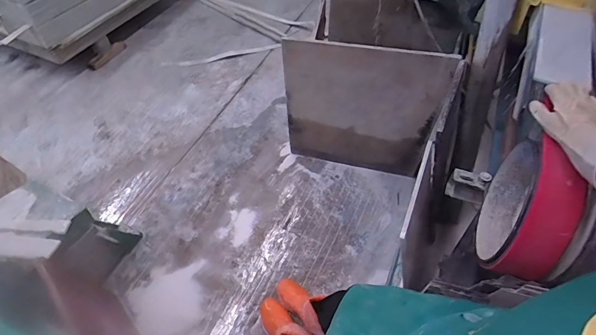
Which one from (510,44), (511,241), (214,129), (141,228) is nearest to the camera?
(511,241)

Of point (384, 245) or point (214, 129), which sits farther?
point (214, 129)

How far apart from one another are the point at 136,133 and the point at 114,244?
699mm

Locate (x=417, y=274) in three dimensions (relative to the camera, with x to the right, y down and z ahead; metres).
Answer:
(0.468, 0.417, 1.323)

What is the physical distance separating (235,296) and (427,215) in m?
0.760

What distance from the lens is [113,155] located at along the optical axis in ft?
5.213

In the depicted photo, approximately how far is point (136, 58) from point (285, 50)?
1403mm

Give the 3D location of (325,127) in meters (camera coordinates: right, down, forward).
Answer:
(0.109, -0.158, 1.343)

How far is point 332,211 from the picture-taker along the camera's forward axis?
138.9cm

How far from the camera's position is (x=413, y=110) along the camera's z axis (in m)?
1.159

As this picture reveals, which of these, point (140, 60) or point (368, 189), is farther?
point (140, 60)

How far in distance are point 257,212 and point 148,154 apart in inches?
22.71

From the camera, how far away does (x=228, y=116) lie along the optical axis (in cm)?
176.1

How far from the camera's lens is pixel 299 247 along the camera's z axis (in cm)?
129.9

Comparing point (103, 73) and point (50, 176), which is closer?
point (50, 176)

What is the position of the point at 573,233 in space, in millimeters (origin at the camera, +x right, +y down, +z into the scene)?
(477, 113, 586)

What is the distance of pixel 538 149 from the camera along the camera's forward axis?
24.58 inches

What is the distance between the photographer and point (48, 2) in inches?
66.49

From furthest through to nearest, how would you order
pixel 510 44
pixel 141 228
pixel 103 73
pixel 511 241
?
pixel 103 73
pixel 141 228
pixel 510 44
pixel 511 241

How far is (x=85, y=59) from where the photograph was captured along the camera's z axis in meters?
1.947

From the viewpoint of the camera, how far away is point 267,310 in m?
1.137

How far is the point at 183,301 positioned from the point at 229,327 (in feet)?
0.653

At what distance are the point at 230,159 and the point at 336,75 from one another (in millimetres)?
686
